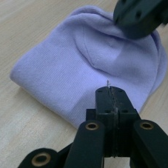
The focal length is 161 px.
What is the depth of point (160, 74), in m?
0.134
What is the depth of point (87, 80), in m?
0.110
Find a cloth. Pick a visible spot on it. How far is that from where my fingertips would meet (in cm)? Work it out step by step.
Where the fingertips would meet: pixel (109, 99), depth ≈ 11.4 cm
Cloth: pixel (87, 66), depth ≈ 11.9 cm
Forward = object depth − fingertip depth = 11.9 − 11.4 = 0.5 cm
Right of the fingertips ≈ -1.6 cm
Down from the fingertips ≈ -2.4 cm
Total distance = √(forward² + right² + down²) = √(0.5² + (-1.6)² + (-2.4)²) = 2.9 cm
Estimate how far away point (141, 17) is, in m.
0.078
